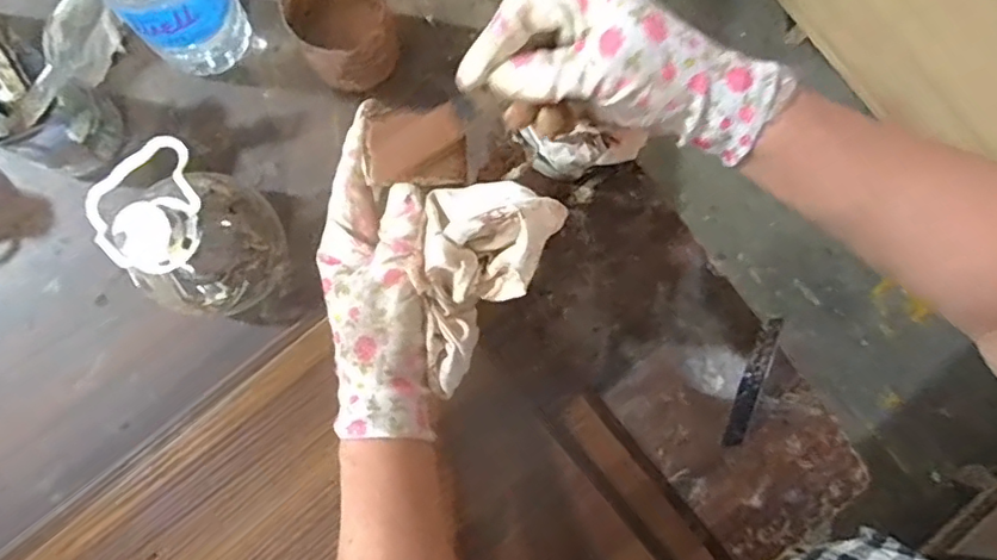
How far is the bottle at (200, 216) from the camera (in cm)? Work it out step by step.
Endpoints: (123, 159), (262, 305)
Actual span ~ 12.5 cm
Apparent span = sqrt((262 - 123)**2 + (305 - 159)**2) = 202 px
Focal length ~ 670 px
Distance = focal length * actual span / apparent span = 670 * 12.5 / 202 = 41.5 cm
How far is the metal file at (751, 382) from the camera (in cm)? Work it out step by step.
Endpoints: (777, 317), (729, 446)
Actual span ~ 10.1 cm
Apparent span = sqrt((777 - 729)**2 + (446 - 317)**2) = 138 px
Distance = focal length * actual span / apparent span = 670 * 10.1 / 138 = 49.0 cm
